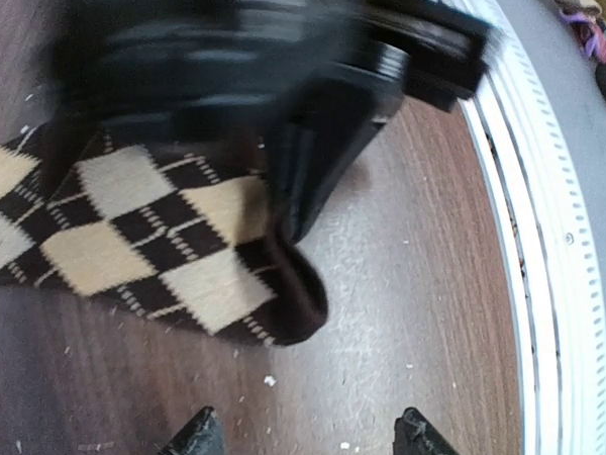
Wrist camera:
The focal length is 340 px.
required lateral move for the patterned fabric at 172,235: left
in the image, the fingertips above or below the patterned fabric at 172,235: below
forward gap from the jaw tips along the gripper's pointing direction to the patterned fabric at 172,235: 7.0 centimetres
